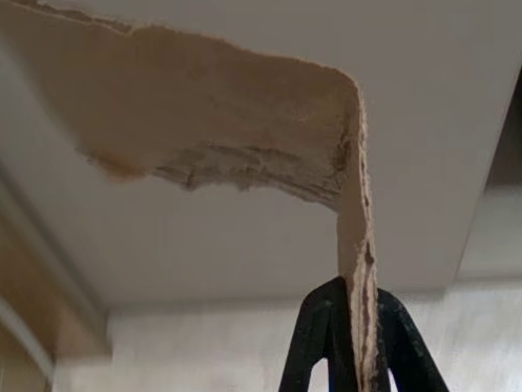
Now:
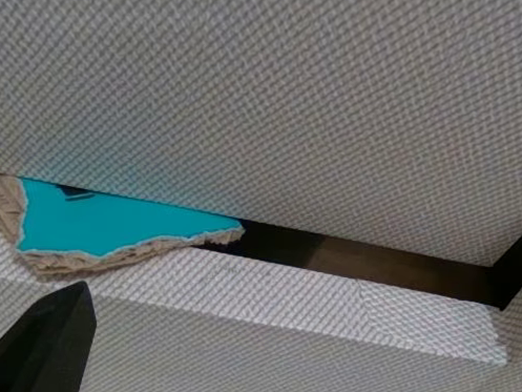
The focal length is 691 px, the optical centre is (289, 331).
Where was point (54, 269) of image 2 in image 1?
out of view
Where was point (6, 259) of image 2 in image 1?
out of view
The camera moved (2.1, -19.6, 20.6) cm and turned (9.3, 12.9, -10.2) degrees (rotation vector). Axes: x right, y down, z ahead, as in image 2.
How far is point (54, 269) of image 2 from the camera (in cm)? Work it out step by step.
In image 1: out of view, so can't triangulate
Depth by eye ≈ 14.0 cm
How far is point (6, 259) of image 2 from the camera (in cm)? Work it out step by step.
In image 1: out of view, so can't triangulate
Depth by eye ≈ 14.2 cm
